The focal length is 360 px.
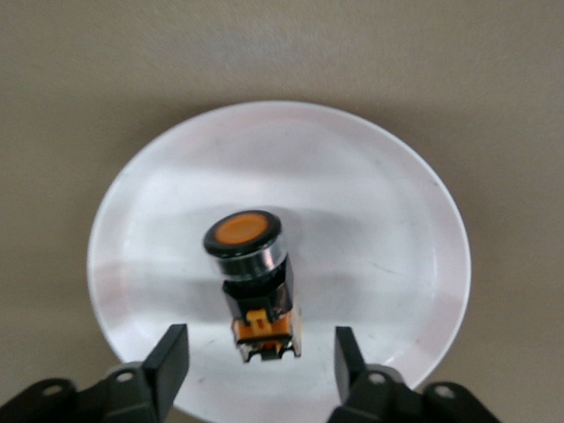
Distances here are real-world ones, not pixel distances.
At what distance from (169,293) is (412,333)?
0.428 feet

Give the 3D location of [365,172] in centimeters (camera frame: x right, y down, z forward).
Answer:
(3.8, -1.7, 15.9)

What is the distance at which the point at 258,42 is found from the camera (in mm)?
150

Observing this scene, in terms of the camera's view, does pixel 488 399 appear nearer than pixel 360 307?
No

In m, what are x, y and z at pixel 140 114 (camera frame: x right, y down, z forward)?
(-0.064, -0.044, 0.162)

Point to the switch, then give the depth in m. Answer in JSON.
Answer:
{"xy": [253, 276], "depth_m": 0.143}

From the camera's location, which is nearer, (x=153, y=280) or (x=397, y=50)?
(x=397, y=50)

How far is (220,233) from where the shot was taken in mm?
149

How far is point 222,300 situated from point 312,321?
0.050m

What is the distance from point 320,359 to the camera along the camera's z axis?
0.201 meters

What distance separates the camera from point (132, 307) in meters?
0.184

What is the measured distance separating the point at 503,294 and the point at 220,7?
199 mm

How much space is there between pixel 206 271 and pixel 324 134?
9.0 centimetres

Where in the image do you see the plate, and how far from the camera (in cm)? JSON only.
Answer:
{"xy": [376, 203], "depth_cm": 16.6}

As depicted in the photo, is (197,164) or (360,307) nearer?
(197,164)

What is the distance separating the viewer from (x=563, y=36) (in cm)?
14.6

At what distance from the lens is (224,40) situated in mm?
150

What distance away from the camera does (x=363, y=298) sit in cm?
18.7

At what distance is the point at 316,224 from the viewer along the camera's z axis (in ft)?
0.563
